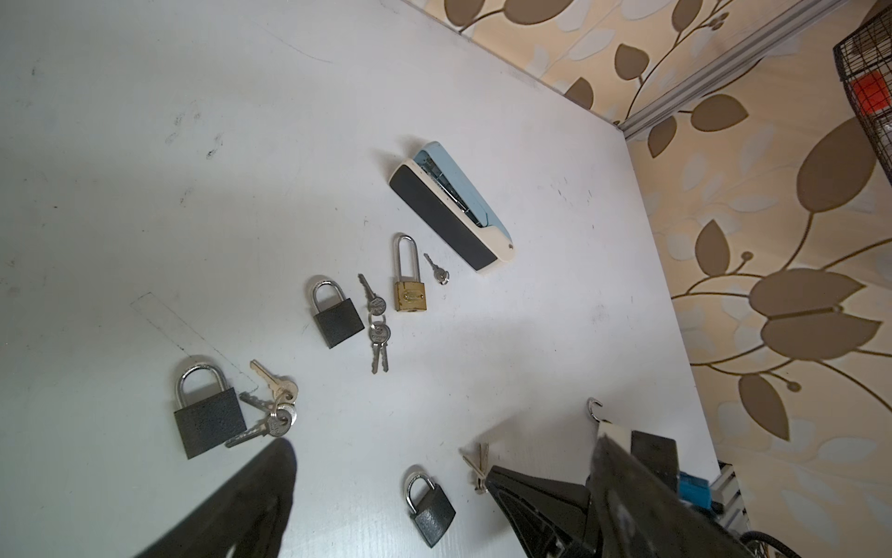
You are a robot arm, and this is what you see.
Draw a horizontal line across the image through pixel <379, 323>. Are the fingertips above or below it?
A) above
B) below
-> B) below
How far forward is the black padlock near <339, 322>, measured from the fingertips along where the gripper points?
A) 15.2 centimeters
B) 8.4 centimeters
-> A) 15.2 centimeters
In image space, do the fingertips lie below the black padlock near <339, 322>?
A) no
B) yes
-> B) yes
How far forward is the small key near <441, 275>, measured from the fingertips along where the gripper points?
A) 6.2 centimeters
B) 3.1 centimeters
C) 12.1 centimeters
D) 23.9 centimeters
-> D) 23.9 centimeters
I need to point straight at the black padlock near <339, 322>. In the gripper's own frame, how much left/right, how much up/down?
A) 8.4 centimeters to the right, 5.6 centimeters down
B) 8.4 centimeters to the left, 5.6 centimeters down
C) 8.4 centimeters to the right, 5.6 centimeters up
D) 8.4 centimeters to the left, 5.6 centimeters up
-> B) 8.4 centimeters to the left, 5.6 centimeters down
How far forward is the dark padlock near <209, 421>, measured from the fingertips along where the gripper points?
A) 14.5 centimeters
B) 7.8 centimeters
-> B) 7.8 centimeters
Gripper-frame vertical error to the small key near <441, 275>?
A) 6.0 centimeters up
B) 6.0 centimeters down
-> B) 6.0 centimeters down
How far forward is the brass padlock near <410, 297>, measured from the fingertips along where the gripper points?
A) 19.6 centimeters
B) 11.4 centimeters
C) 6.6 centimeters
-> A) 19.6 centimeters
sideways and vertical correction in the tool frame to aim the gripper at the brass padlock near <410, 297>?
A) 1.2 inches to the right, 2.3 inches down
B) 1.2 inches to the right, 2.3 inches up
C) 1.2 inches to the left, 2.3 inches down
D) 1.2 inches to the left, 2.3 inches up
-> C) 1.2 inches to the left, 2.3 inches down
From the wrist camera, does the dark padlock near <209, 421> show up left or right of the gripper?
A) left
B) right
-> A) left
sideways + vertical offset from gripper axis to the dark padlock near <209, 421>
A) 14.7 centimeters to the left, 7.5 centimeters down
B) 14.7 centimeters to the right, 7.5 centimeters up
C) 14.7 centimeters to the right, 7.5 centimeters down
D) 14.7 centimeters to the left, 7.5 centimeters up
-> A) 14.7 centimeters to the left, 7.5 centimeters down
